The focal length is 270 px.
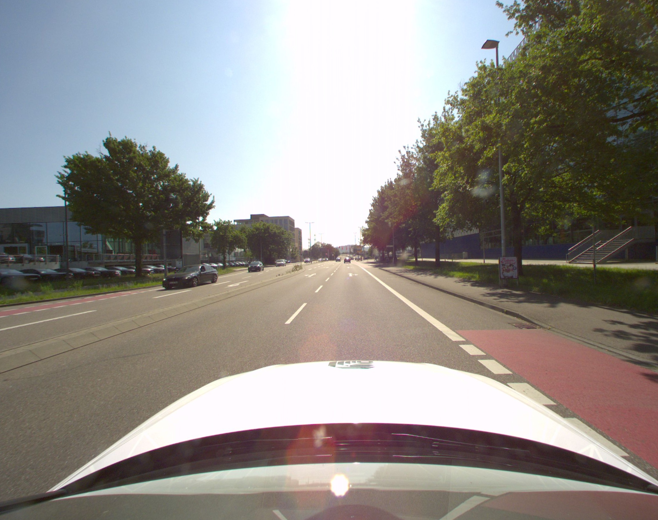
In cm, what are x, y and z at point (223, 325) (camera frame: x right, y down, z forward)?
(-243, 151, 662)

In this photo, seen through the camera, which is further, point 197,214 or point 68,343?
point 197,214

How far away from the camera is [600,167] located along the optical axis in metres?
7.30

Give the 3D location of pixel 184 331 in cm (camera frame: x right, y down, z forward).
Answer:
(-312, 153, 624)

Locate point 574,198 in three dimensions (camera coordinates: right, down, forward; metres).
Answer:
(15.35, -3.76, 16.07)

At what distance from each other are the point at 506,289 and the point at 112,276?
33659 millimetres

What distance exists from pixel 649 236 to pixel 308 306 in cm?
2886

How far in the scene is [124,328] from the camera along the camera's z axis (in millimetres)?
6320

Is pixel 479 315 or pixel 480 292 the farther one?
pixel 480 292

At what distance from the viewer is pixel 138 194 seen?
25.2 meters

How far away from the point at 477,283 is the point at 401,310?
6.92 m

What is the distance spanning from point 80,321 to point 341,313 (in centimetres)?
707

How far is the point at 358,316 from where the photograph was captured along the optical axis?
7196mm

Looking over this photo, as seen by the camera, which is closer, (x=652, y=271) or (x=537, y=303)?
(x=537, y=303)

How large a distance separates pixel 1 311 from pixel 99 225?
17.2 meters

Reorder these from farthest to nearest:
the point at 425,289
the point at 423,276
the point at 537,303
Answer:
the point at 423,276 > the point at 425,289 > the point at 537,303

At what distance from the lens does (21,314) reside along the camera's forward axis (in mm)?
10611

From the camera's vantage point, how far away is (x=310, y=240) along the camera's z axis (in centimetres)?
6928

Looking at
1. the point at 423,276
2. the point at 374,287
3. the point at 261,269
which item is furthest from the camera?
the point at 261,269

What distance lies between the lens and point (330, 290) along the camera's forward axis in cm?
1309

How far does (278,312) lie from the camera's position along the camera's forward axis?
8001 millimetres

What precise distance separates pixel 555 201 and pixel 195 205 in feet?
109

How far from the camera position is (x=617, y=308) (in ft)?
20.1
